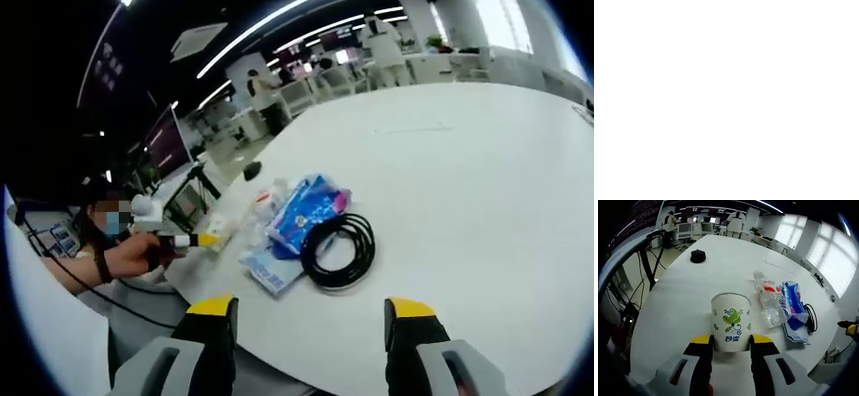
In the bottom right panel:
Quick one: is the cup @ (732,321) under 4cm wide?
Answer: No.
